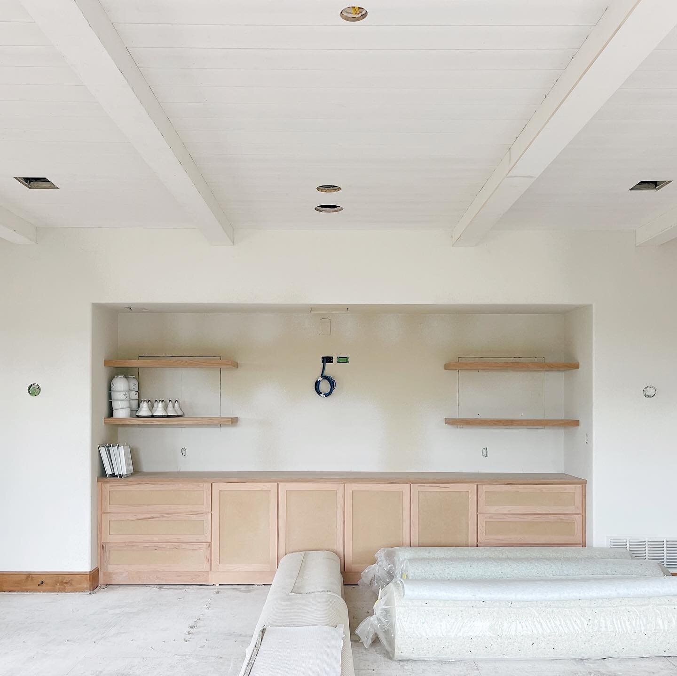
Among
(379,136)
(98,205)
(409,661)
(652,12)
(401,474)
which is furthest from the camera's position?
(401,474)

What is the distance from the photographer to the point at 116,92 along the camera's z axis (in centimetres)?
254

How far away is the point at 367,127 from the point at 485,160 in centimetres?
76

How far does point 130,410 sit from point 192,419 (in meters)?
0.57

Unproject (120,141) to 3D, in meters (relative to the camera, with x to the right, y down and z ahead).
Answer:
(-1.05, -0.95, 3.39)

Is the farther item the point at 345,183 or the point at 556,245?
the point at 556,245

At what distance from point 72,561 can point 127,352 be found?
5.66ft

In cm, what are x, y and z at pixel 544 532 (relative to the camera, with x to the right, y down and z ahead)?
(157, 149, 534)

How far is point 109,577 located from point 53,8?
14.5ft

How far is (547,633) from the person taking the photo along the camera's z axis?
3805mm

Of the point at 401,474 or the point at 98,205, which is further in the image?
the point at 401,474

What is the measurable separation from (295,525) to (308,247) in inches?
83.7

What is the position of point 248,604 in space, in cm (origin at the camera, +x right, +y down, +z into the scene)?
(-62, 185, 484)

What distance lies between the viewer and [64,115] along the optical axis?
3.06 metres

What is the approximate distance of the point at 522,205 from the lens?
179 inches

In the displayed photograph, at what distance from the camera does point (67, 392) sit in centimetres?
520

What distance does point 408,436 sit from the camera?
19.3ft

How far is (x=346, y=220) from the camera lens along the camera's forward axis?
499cm

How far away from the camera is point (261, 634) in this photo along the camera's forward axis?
350cm

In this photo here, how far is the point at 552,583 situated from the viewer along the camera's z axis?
158 inches

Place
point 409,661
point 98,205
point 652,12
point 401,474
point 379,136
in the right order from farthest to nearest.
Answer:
1. point 401,474
2. point 98,205
3. point 409,661
4. point 379,136
5. point 652,12

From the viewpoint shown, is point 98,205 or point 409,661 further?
point 98,205

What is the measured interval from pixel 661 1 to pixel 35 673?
13.3ft
